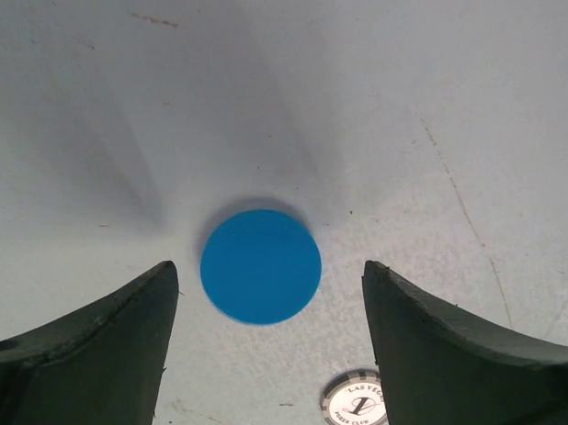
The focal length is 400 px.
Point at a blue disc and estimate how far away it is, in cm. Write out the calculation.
Pixel: (261, 266)
Endpoints: (200, 267), (321, 267)
Span in the image = 321 − 200 = 121 px
True span ≈ 5.0 cm
Distance from the camera = focal length × true span / span in the image = 400 × 5.0 / 121 = 16.5 cm
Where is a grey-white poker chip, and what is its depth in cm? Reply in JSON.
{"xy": [353, 401], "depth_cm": 20.3}
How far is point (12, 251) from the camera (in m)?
0.160
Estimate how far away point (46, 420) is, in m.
0.065
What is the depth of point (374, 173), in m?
0.158
